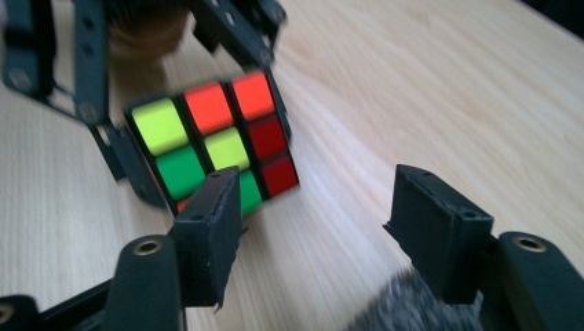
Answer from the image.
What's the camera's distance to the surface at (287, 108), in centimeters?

Approximately 22cm

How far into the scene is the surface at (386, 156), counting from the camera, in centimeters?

Approximately 21cm

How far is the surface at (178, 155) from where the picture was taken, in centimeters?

Approximately 12cm

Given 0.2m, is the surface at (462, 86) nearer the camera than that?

No

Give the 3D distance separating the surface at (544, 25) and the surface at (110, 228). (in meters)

Approximately 0.51m

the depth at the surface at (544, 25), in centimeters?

Approximately 37cm

